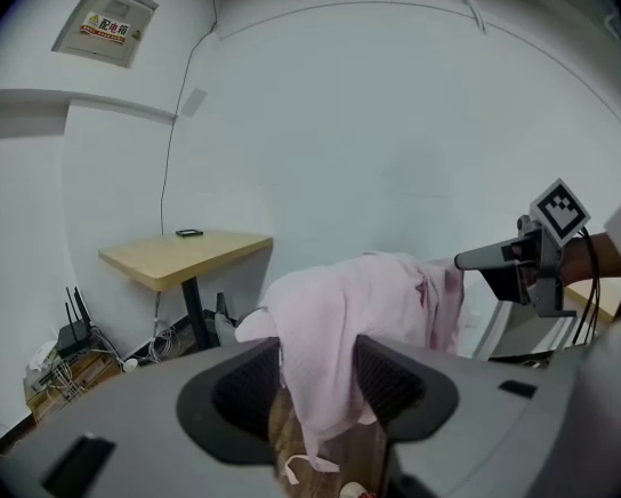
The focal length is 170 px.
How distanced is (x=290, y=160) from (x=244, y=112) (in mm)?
402

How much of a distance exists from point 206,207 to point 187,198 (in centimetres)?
16.6

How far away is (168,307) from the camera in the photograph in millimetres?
1109

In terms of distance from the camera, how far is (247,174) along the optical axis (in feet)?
2.739

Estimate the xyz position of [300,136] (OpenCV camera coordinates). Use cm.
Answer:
(-4.9, -52.7, 72.7)

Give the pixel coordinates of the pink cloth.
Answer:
[328, 330]

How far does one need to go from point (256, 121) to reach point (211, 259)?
0.737 meters

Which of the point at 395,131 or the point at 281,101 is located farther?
the point at 281,101

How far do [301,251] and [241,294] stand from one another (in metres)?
0.507

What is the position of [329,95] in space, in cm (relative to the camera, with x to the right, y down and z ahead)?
(7.9, -70.7, 63.8)

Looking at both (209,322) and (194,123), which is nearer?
(194,123)

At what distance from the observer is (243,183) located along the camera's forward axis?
85.0cm

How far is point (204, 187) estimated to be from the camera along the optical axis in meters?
0.900

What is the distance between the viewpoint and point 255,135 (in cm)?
77.6

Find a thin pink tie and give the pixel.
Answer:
(323, 465)

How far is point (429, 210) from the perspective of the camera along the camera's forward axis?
650 millimetres

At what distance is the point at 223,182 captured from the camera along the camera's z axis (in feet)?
2.857

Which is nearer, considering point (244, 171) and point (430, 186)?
point (430, 186)

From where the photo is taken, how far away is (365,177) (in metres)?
0.699
